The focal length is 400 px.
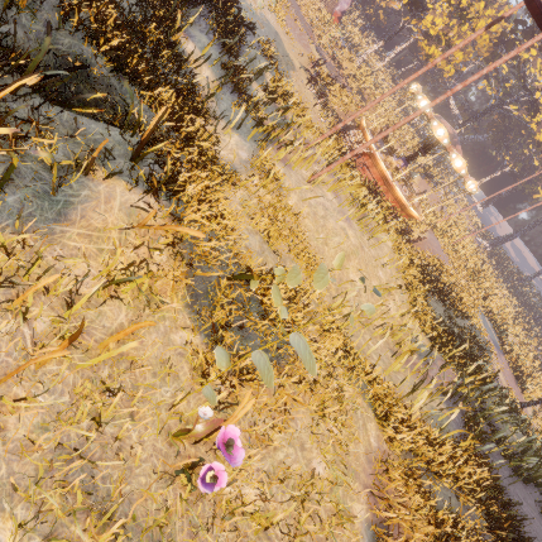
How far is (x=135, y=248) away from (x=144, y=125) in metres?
2.32

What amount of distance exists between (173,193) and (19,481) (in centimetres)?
387

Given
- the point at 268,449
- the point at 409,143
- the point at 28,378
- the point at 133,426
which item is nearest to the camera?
the point at 28,378

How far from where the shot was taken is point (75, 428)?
3710mm

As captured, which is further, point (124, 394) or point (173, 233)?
point (173, 233)

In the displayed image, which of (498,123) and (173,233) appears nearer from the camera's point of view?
(173,233)

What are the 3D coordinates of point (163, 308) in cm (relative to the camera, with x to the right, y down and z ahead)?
(-140, 47, 535)

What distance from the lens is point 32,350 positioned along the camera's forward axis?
13.0 ft

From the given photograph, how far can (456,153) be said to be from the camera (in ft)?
70.9

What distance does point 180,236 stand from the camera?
5.83 m

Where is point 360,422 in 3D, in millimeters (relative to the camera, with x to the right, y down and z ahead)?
(1674, 2782, 7859)

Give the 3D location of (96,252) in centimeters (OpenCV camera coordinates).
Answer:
(-216, -26, 502)

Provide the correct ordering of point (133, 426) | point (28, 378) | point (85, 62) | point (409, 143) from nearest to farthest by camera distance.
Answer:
point (28, 378) < point (133, 426) < point (85, 62) < point (409, 143)

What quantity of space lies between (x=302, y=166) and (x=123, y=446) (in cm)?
1257

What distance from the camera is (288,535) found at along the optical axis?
5116mm

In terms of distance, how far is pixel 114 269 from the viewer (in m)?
5.07

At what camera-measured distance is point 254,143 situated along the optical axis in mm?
12834

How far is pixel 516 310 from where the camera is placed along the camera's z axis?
5017cm

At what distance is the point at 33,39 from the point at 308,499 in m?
7.58

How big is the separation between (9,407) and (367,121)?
26.8 meters

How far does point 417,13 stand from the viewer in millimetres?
35829

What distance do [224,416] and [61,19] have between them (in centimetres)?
624

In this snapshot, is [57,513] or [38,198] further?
[38,198]
